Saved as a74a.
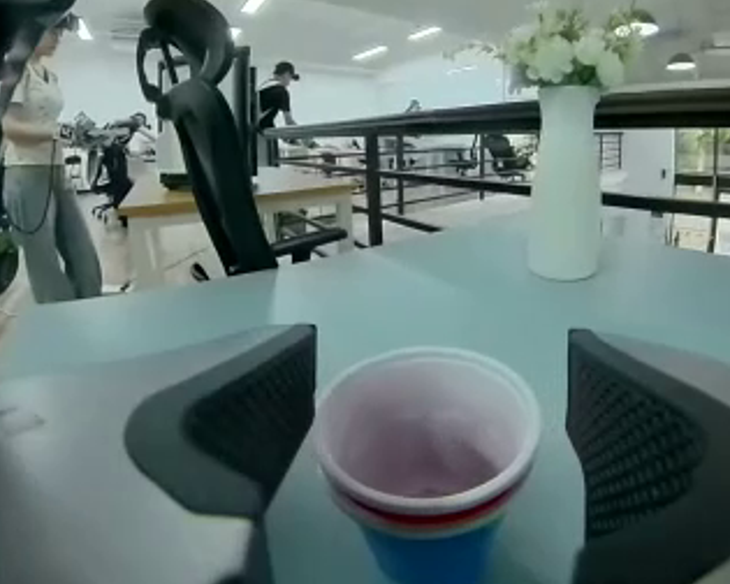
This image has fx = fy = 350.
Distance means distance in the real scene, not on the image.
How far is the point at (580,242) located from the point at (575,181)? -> In the real scene, the point at (580,242) and the point at (575,181) are separated by 0.076 m, point to point.
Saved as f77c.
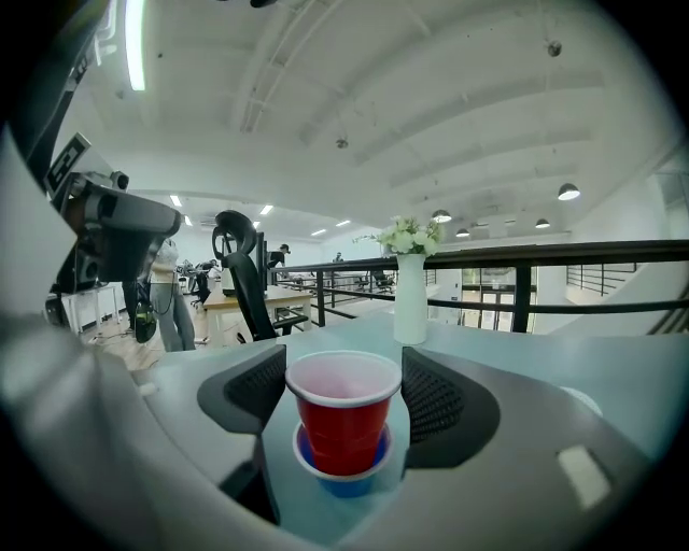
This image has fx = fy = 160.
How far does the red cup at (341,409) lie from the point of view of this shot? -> The depth at the red cup at (341,409) is 0.059 m.
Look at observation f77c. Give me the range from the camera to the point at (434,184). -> Along the camera's viewing axis, the point at (434,184) is 4.014 m out.
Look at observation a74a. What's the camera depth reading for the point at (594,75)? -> The distance from the camera to the point at (594,75) is 0.278 m.
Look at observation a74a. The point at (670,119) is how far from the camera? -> The point at (670,119) has a depth from the camera of 0.455 m.
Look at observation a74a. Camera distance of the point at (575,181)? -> The point at (575,181) lies at roughly 0.352 m from the camera.
